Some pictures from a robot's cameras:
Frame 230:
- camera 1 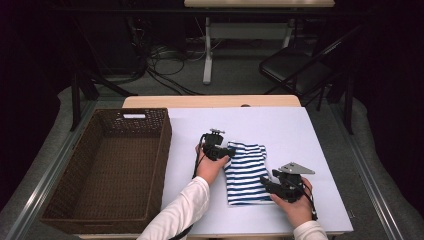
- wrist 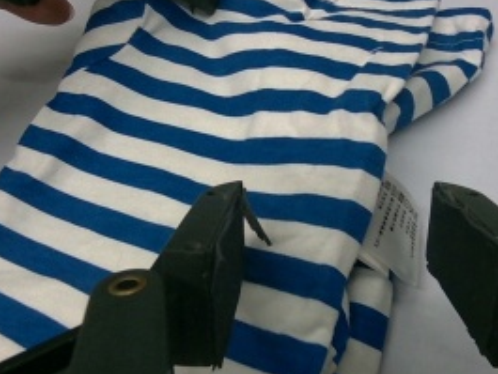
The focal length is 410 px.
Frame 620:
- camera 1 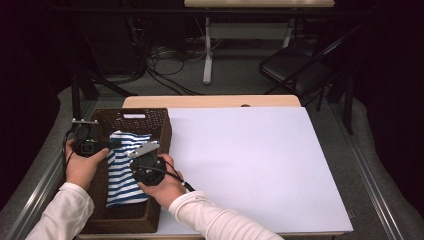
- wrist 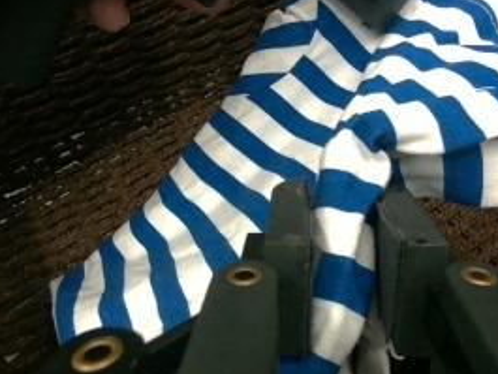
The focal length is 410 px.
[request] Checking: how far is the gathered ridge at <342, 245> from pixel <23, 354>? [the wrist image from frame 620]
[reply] About 20.6 centimeters.
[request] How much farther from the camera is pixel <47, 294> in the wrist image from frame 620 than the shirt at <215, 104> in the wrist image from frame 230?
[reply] 9.2 centimeters.
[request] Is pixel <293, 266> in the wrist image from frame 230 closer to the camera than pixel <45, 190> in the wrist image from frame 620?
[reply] Yes.
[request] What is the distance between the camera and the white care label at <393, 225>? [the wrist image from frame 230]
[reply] About 11.4 centimeters.
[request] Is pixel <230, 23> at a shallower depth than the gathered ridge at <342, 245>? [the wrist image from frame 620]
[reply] No.
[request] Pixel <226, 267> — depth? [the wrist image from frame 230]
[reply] About 7.6 centimeters.
